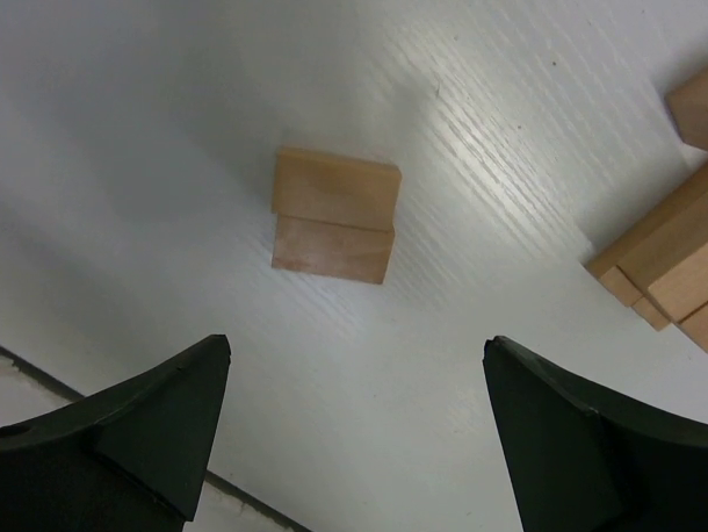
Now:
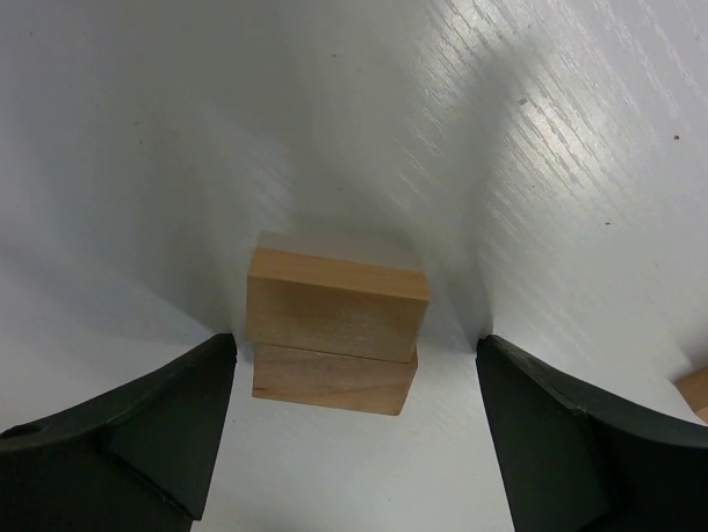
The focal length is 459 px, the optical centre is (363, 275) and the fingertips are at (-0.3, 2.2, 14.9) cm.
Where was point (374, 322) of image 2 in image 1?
[364, 196]
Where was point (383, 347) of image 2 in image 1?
[371, 218]
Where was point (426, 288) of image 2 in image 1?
[399, 172]
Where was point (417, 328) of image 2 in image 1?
[394, 201]
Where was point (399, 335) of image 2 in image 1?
[382, 207]
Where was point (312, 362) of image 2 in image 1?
[321, 233]
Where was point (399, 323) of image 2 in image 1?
[382, 196]
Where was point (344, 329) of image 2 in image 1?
[343, 203]
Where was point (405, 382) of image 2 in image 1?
[387, 250]
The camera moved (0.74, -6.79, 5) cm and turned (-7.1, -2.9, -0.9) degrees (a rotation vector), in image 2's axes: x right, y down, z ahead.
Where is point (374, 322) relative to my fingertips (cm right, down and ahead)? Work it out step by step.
Match in image 1: (364, 196)
Lens distortion: small
Without the rotation = (364, 196) rotated by (7.1, 2.9, 0.9) degrees = (389, 136)
Parallax in y = 136 - 322 = -186 px
Pixels from centre = 136 - 275 = -139 px
Depth = (focal length × move down - pixels from centre × move ahead) / parallax = (459 × (-6.79) - (-139) × 5) / (-186) = (-3116.61 - (-695)) / (-186) = -2421.61 / (-186) = 13.0 cm
Right of the camera = (x - centre x) × depth / focal length = (374 - 363) × 13.0 / 459 = 0.3 cm
Down from the camera = (y - centre y) × depth / focal length = (322 - 275) × 13.0 / 459 = 1.3 cm
Offset = (right, down, depth) - fingertips = (0.3, 1.3, 13.0) - (-0.3, 2.2, 14.9) = (0.6, -0.9, -1.9) cm
Between the fingers? no
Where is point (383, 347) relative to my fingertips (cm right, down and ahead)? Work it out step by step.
Match in image 1: (371, 218)
Lens distortion: small
Without the rotation = (371, 218) rotated by (7.1, 2.9, 0.9) degrees = (396, 159)
Parallax in y = 159 - 347 = -188 px
Pixels from centre = 159 - 275 = -116 px
Depth = (focal length × move down - pixels from centre × move ahead) / parallax = (459 × (-6.79) - (-116) × 5) / (-188) = (-3116.61 - (-580)) / (-188) = -2536.61 / (-188) = 13.5 cm
Right of the camera = (x - centre x) × depth / focal length = (383 - 363) × 13.5 / 459 = 0.6 cm
Down from the camera = (y - centre y) × depth / focal length = (347 - 275) × 13.5 / 459 = 2.1 cm
Offset = (right, down, depth) - fingertips = (0.6, 2.1, 13.5) - (-0.3, 2.2, 14.9) = (0.9, -0.1, -1.4) cm
Between the fingers? maybe
